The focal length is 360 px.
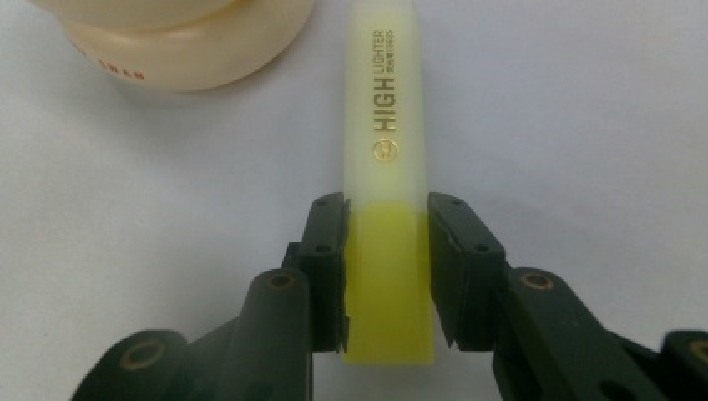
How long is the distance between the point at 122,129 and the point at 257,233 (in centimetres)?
7.2

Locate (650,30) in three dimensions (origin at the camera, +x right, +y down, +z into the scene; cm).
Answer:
(12.0, -6.8, 14.5)

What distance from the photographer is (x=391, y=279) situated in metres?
0.078

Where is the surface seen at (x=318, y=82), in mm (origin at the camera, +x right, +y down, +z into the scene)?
(-14, -47, 146)

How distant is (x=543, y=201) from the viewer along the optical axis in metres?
0.128

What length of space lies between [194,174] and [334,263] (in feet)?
0.298

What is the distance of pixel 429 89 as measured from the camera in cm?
14.3

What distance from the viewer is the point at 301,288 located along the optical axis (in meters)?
0.065

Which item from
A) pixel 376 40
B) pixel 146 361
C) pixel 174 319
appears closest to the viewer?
pixel 146 361

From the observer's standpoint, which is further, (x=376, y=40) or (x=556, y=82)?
(x=556, y=82)

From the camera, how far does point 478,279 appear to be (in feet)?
0.225

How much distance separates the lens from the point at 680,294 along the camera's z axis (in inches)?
4.60

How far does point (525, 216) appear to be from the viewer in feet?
0.415

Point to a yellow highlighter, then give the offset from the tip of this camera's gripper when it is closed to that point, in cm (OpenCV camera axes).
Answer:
[388, 126], offset (0.0, -2.5, -2.3)

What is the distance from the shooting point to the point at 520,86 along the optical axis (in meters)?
0.141

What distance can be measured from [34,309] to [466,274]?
0.145m

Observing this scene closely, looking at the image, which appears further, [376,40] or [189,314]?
[189,314]

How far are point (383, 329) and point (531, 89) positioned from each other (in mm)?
114
